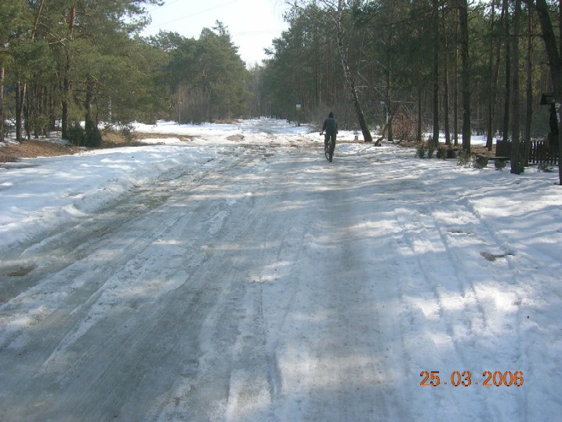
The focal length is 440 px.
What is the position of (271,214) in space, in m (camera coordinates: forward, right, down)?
(7.64, -0.16, 0.06)

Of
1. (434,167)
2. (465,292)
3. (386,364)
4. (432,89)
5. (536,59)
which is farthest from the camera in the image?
(536,59)

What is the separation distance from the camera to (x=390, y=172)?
41.5 ft

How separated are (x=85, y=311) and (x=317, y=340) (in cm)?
218

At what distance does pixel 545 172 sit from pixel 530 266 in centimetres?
865

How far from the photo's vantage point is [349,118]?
3662 cm

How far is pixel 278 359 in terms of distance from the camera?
340 cm

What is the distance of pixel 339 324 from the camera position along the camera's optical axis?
3.94 m

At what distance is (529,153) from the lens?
586 inches

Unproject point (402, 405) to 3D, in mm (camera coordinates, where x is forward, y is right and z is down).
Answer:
(2926, 807, 1294)

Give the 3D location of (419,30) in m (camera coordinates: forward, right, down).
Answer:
(15.80, 4.98, -6.46)

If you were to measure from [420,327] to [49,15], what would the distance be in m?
20.9

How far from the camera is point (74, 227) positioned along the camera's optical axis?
22.5 ft

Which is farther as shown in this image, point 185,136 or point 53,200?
point 185,136

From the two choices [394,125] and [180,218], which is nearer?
[180,218]

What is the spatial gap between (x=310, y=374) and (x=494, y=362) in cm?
140

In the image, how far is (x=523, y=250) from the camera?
219 inches

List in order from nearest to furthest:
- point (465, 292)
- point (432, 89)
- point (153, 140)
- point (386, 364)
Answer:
1. point (386, 364)
2. point (465, 292)
3. point (432, 89)
4. point (153, 140)

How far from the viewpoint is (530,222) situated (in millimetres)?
6672

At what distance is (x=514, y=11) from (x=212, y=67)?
58.0 meters

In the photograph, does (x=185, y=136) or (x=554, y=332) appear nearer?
(x=554, y=332)

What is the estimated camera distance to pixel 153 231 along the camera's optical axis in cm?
659

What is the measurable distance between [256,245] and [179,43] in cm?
6579
